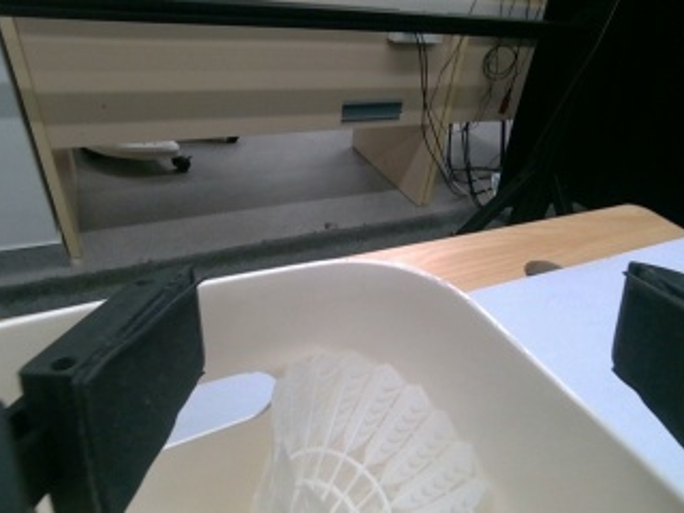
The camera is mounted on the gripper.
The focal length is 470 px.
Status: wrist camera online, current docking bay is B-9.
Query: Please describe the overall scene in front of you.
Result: A cream-coloured container holding a white shuttlecock is in the foreground, between two dark gripper fingers. It is beside a wooden tabletop partly covered by a pale sheet. In the background there is a light wood desk with hanging cables, a grey floor and a dark area on the right.
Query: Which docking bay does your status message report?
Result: Bay B-9
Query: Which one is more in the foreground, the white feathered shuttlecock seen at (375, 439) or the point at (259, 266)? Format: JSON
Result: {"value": "white feathered shuttlecock seen at (375, 439)"}
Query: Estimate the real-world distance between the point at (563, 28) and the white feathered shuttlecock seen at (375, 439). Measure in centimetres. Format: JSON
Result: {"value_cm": 130.8}
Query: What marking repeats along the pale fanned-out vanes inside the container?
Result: Rows of small curved marks
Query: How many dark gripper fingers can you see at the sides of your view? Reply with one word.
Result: Two
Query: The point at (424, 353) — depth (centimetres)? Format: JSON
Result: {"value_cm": 14.5}
